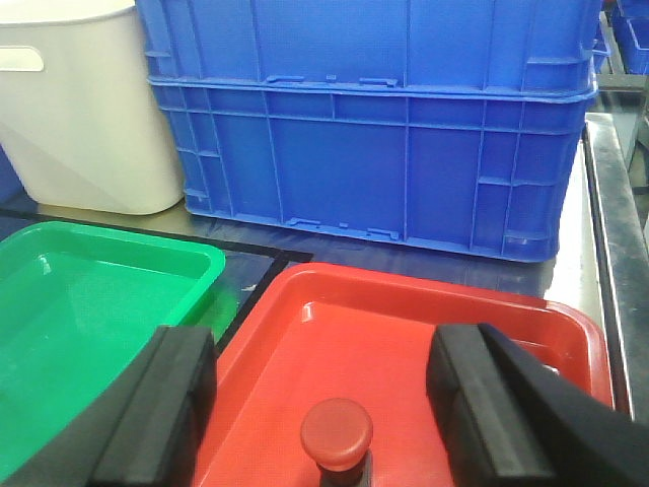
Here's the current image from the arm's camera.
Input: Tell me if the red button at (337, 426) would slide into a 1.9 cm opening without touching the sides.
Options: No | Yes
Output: No
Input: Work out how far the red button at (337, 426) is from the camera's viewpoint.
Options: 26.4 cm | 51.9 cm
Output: 26.4 cm
